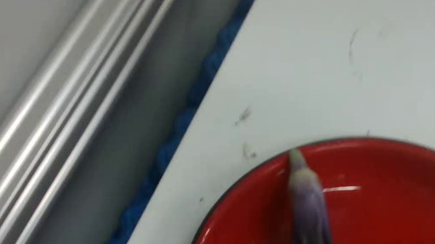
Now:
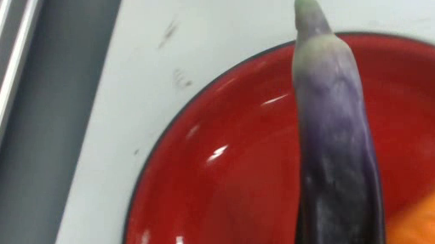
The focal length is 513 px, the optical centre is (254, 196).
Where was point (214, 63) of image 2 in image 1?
[276, 144]
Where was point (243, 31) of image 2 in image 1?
[303, 124]
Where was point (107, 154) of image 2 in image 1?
[175, 198]
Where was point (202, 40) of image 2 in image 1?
[269, 125]
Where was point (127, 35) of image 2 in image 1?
[211, 111]
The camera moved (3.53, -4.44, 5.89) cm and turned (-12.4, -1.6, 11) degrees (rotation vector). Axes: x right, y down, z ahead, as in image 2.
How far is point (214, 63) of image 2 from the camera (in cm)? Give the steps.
In image 1: (276, 144)
Lens distortion: small
Without the rotation = (276, 144) rotated by (12.4, 1.6, -11) degrees = (270, 23)
Parallax in x = 270 − 214 = 56 px
Pixels from centre = 270 − 254 = 16 px
Depth = (focal length × move right − pixels from centre × move ahead) ÷ parallax = (513 × 3.53 − 16 × 5.89) ÷ 56 = (1810.89 − 94.24) ÷ 56 = 1716.65 ÷ 56 = 30.7 cm
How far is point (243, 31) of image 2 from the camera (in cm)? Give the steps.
In image 1: (303, 124)
Lens distortion: small
Without the rotation = (303, 124) rotated by (12.4, 1.6, -11) degrees = (294, -5)
Parallax in x = 294 − 243 = 51 px
Pixels from centre = 294 − 254 = 40 px
Depth = (focal length × move right − pixels from centre × move ahead) ÷ parallax = (513 × 3.53 − 40 × 5.89) ÷ 51 = (1810.89 − 235.6) ÷ 51 = 1575.29 ÷ 51 = 30.9 cm
